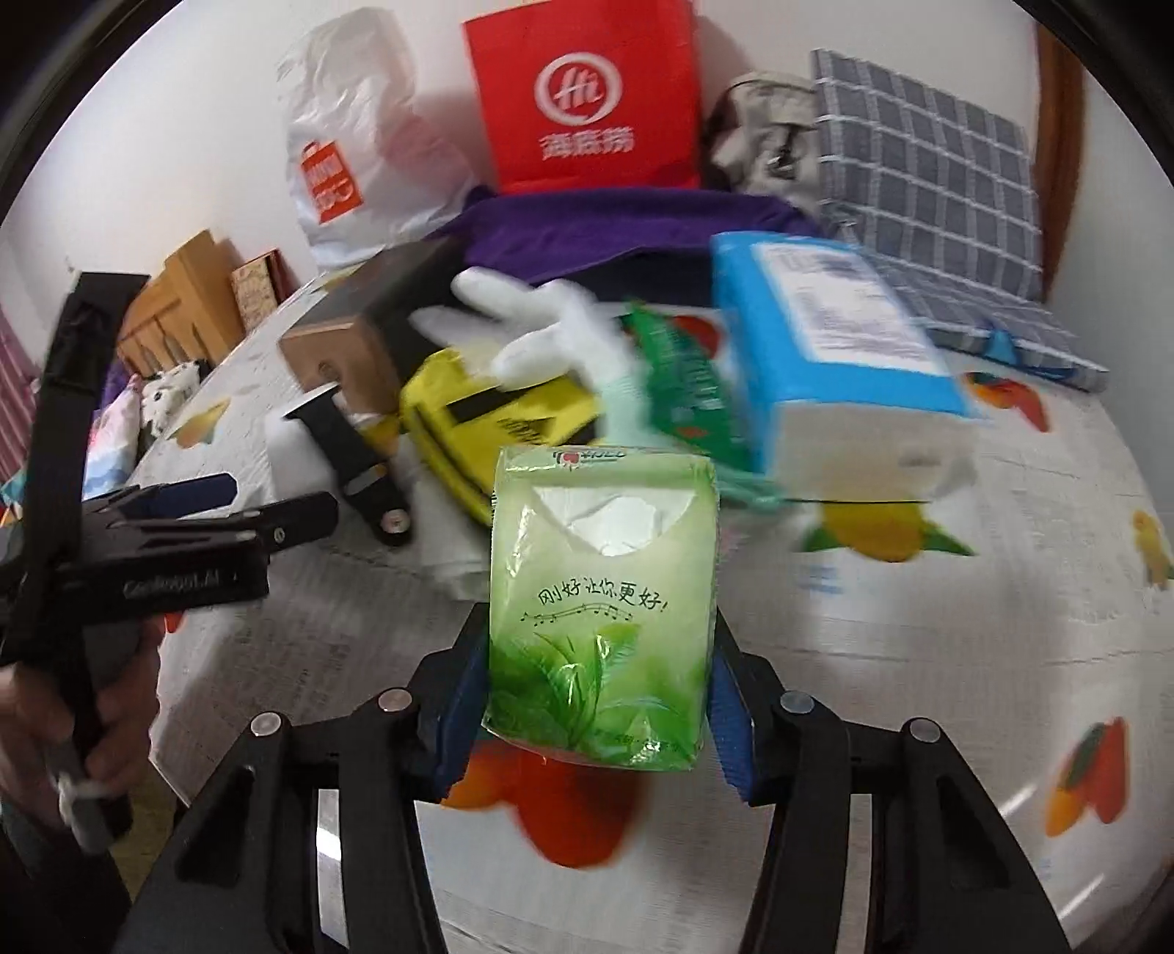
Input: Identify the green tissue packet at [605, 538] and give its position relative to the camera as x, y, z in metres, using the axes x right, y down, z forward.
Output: [0.002, 0.009, 0.102]
